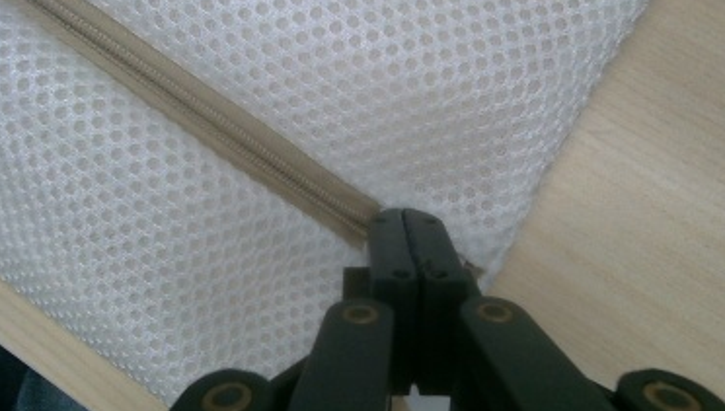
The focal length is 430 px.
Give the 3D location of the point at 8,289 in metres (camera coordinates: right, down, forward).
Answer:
(-0.111, 0.026, 0.131)

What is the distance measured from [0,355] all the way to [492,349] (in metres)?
0.253

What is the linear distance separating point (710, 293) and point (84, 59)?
7.22 inches

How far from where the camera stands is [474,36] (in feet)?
0.363

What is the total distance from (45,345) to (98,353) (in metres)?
0.018

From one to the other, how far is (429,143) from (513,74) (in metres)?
0.027

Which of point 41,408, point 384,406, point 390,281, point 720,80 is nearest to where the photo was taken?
point 384,406

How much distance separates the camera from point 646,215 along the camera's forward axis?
0.108 m

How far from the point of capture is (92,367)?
0.128 metres

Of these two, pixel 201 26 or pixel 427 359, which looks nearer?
pixel 427 359

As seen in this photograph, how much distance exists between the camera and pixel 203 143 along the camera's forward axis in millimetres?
121

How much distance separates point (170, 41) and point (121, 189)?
4.4 centimetres

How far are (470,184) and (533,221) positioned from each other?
0.019m

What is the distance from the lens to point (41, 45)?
123 millimetres

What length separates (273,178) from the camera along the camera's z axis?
0.392 ft

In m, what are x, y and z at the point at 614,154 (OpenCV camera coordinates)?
(0.065, -0.013, 0.108)

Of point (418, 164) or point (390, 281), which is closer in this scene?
point (390, 281)

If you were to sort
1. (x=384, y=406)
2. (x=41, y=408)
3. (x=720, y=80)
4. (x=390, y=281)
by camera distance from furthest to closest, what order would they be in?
(x=41, y=408) → (x=720, y=80) → (x=390, y=281) → (x=384, y=406)

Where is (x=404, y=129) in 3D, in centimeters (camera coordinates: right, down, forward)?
(1.1, -2.0, 11.2)

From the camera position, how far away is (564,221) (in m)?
0.111

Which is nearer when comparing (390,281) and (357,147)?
(390,281)

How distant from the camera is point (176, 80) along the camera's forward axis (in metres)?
0.121

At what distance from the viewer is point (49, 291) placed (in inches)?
4.93
